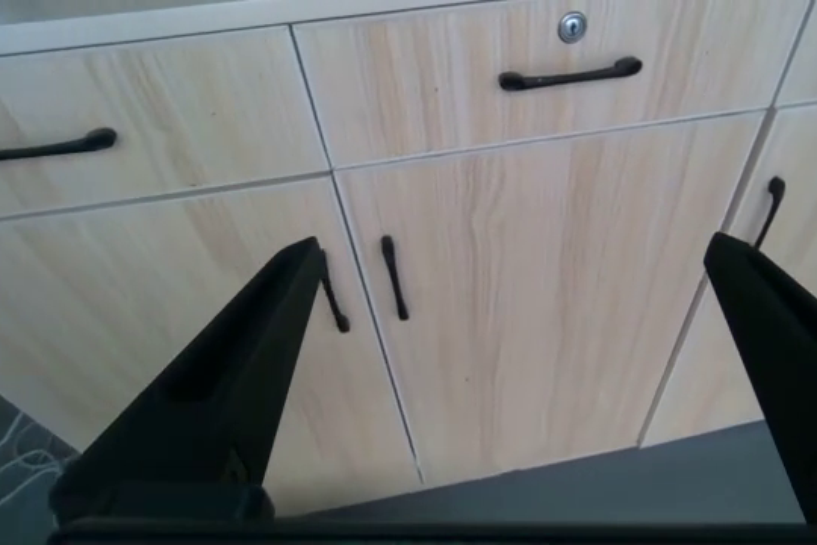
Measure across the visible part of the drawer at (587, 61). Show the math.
Actual span: about 46.2 cm
Endpoints: (315, 96), (792, 36)
Span in the image = sqrt((792 - 315)^2 + (96 - 36)^2) = 481 px
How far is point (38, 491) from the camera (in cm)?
110.1
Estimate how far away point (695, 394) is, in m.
1.015
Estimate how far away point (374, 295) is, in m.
0.615
